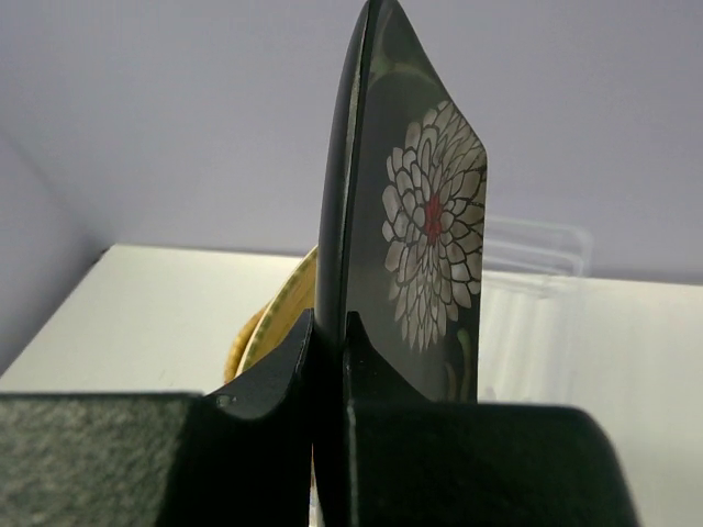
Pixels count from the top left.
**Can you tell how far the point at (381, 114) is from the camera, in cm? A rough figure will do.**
Somewhere near 14 cm.

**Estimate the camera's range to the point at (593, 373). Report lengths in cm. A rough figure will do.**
I'd estimate 51 cm.

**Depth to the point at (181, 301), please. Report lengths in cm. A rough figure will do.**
Around 71 cm.

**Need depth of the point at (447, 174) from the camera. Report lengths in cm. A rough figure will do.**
Its depth is about 20 cm.

